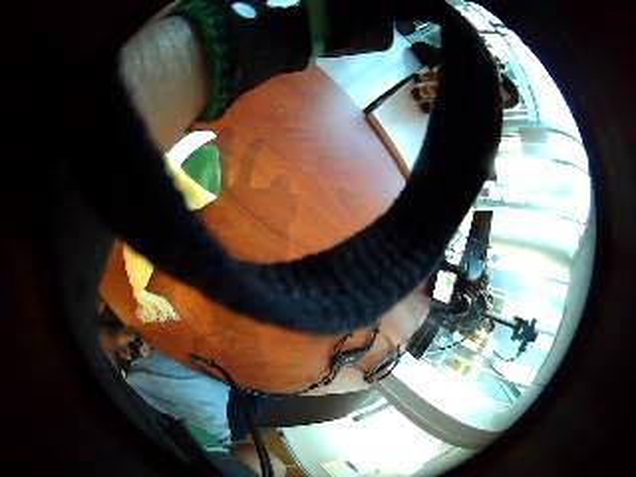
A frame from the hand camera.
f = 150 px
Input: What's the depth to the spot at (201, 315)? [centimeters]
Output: It's 17.6 centimeters away.
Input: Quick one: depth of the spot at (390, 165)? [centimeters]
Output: Approximately 30.1 centimeters.
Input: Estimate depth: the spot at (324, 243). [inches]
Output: About 9.8 inches.
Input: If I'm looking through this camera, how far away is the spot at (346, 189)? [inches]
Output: About 10.1 inches.
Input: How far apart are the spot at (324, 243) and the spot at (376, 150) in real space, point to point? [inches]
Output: Around 8.7 inches, point to point.
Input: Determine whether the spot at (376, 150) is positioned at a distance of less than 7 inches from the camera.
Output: no
